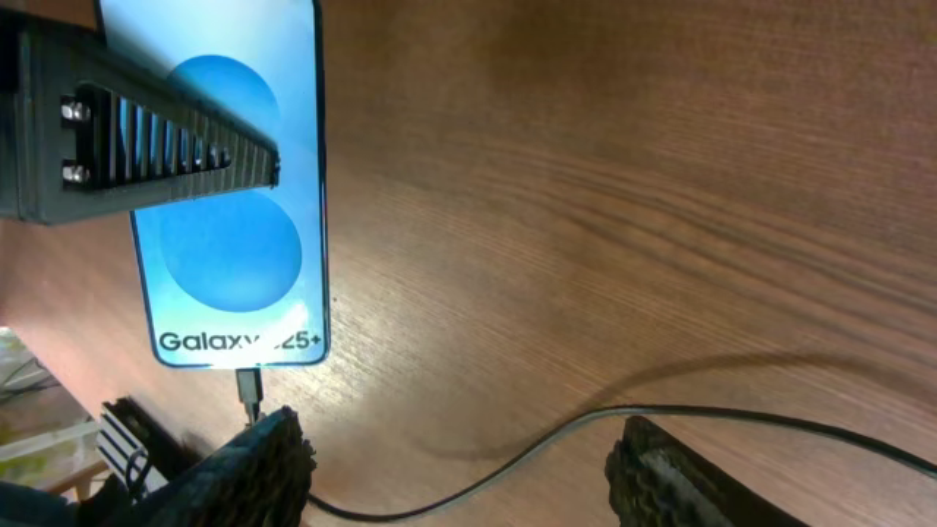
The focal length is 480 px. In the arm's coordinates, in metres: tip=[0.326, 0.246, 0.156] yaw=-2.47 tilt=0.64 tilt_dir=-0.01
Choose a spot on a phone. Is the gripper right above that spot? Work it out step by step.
Phone: at (232, 253)
Going straight down, the gripper lands at: (629, 320)
Error right in the picture ≈ -0.137 m
Error up in the picture ≈ 0.033 m
Picture right, in the arm's axes = (cos(yaw), sin(yaw)) = (cos(-2.47), sin(-2.47)) = (-0.783, -0.622)
Picture up, in the arm's axes = (-sin(yaw), cos(yaw)) = (0.622, -0.783)
Move = error right × picture right + error up × picture up = -0.137 × (-0.783, -0.622) + 0.033 × (0.622, -0.783) = (0.128, 0.059) m
Goal = tip + move = (0.326, 0.246) + (0.128, 0.059) = (0.454, 0.305) m
Length of the move = √(0.128² + 0.059²) = 0.141 m
Lined up (within 0.02 m)? 0.141 ≥ 0.02, so no
